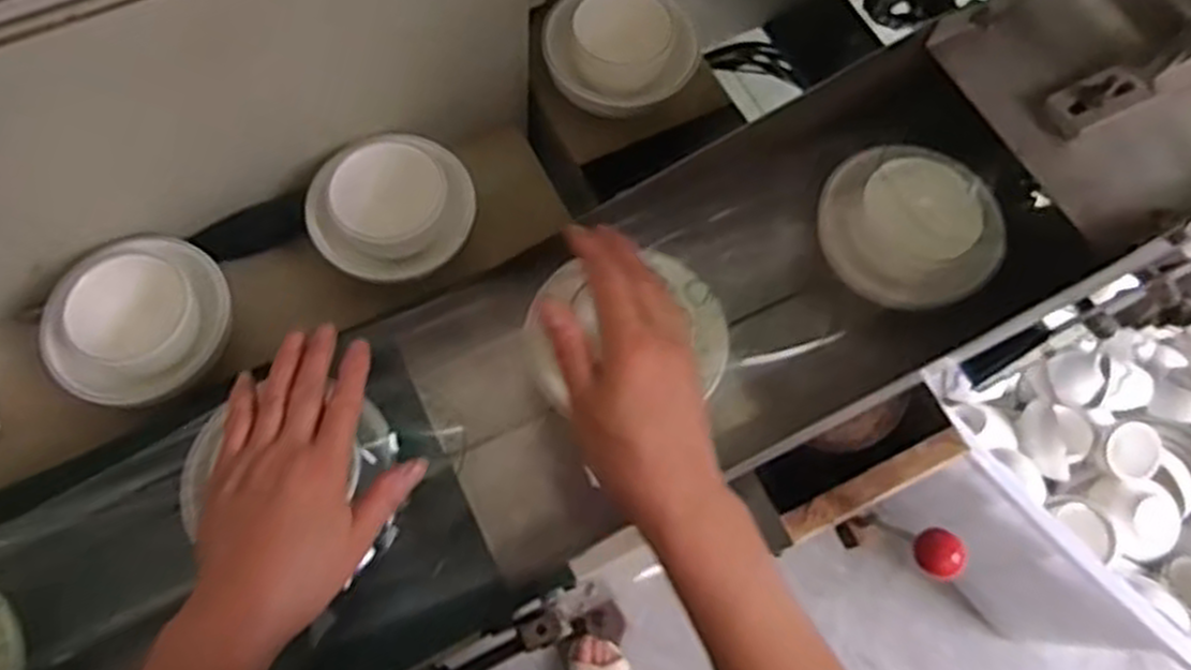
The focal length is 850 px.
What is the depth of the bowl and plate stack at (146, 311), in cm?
55.7
